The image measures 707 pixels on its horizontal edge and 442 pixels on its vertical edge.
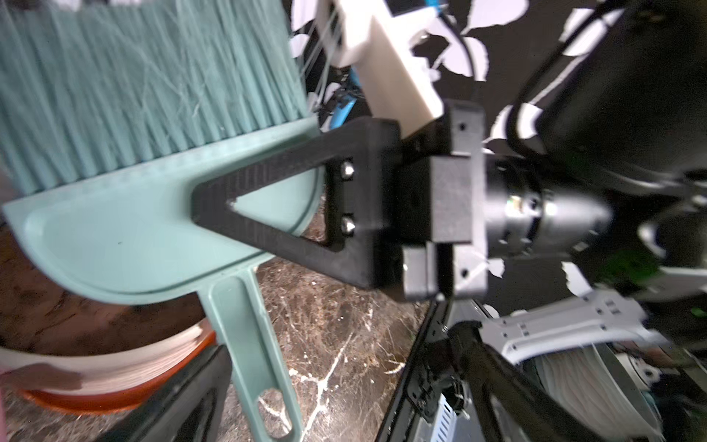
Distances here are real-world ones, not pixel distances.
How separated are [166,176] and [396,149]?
0.089m

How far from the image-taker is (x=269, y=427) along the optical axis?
315 mm

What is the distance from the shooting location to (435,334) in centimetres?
55.3

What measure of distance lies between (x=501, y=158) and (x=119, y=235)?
17.0 cm

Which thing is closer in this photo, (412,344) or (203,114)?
(203,114)

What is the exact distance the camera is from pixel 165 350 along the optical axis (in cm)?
16.6

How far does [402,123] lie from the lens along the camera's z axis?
4.74 inches

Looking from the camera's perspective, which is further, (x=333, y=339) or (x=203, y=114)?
(x=333, y=339)

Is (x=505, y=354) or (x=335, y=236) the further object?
(x=505, y=354)

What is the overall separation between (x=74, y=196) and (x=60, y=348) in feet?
0.567

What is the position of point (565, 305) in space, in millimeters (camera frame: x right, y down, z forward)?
(316, 124, 359)

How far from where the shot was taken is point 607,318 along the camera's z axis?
31.8cm

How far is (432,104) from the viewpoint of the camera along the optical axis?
105mm

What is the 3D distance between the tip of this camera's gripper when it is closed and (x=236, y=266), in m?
0.057

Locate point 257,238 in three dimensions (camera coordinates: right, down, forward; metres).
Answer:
(-0.036, 0.009, 0.099)

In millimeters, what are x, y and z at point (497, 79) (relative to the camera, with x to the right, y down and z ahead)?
(334, -282, 552)

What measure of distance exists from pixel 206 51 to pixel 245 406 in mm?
141

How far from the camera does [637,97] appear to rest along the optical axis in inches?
3.37

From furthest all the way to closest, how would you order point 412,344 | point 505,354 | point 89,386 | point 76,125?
point 412,344 > point 505,354 > point 89,386 > point 76,125

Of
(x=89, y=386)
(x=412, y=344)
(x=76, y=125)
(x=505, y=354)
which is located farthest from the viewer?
(x=412, y=344)

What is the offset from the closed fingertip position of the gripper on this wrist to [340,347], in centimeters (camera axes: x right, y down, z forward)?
(-1.1, 16.4, 33.1)

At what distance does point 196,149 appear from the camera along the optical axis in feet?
0.317

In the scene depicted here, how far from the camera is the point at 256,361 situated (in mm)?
114

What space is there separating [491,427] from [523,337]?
1.265 feet

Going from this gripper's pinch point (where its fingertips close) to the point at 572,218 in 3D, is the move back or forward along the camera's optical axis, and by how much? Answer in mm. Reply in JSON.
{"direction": "forward", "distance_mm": 24}

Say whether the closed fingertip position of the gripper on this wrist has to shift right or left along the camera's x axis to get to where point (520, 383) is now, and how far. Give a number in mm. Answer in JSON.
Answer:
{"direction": "right", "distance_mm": 50}

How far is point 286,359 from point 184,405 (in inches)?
13.21
